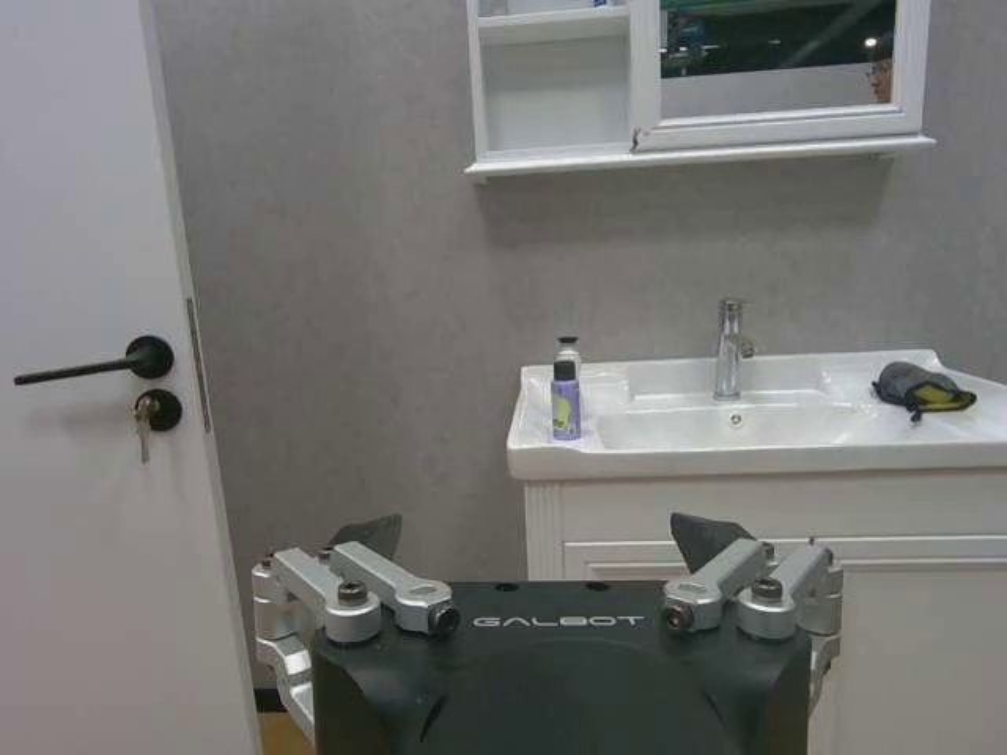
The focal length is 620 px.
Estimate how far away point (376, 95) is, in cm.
119.0
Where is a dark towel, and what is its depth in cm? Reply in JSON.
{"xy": [918, 389], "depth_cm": 102.1}
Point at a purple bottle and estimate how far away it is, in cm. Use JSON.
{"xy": [564, 370], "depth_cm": 95.6}
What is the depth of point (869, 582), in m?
0.840
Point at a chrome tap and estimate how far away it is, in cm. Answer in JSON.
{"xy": [735, 346], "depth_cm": 114.8}
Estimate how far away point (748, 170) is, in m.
1.161
